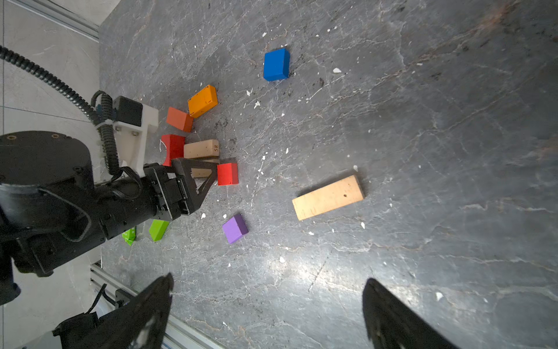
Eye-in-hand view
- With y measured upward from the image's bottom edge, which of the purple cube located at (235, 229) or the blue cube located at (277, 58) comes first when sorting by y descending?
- the blue cube
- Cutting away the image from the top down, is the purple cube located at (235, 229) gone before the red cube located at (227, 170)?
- no
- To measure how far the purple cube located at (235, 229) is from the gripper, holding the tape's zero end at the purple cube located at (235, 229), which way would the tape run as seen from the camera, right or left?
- right
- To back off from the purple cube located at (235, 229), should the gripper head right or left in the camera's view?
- right
